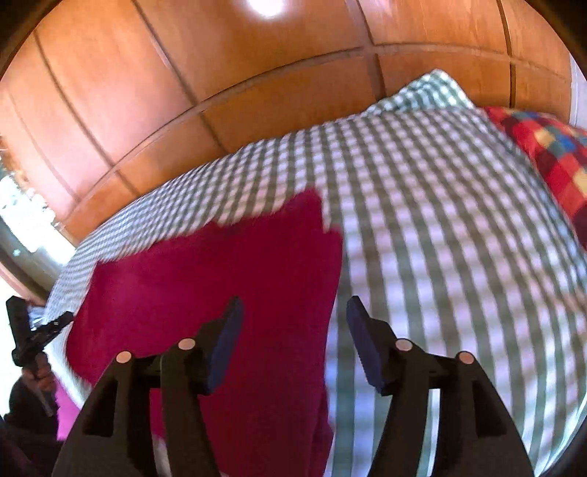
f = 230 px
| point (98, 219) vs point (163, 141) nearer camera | point (163, 141) |
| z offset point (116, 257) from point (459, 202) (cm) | 19.2 |
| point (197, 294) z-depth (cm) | 22.4 |
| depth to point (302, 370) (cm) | 14.7 |
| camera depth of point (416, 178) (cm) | 23.6 |
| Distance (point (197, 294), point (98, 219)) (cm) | 91.9 |
